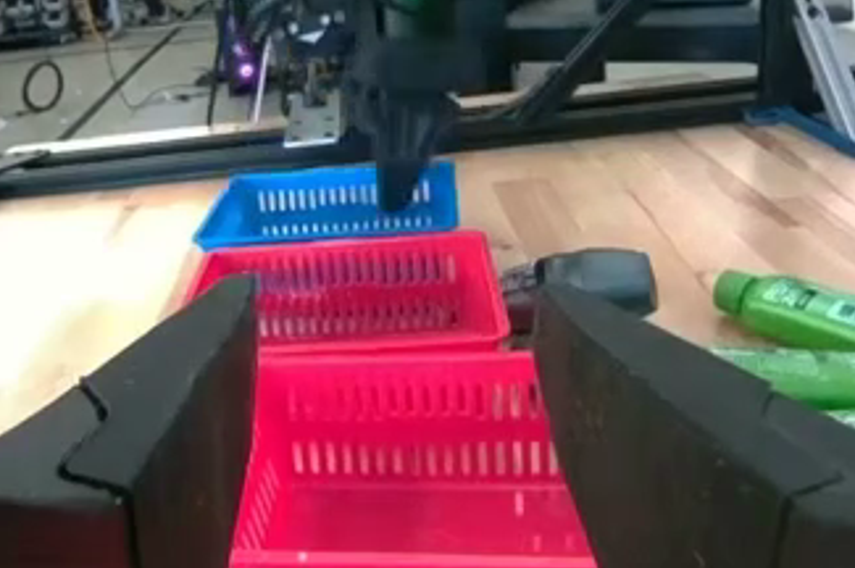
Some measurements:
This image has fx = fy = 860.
> How much higher or lower than the tool line is the green tube at 830,379, as seen by the wrist camera?
down by 171 mm
> From the camera, how far is the green bottle at 801,314?
440 mm
> Tool tip moves 800 mm along its heading. Still short of the red basket at 398,293 afterwards?
no
> Estimate depth: the green tube at 830,379.
390 mm
> Where does the green bottle at 801,314 lie vertically with respect to the gripper's line of approach, according to the wrist camera?
down by 168 mm
> right shift needed to reach the green tube at 830,379?
yes
> In this wrist-cam shot, is the green bottle at 801,314 on the left or the right side of the fingers?
right
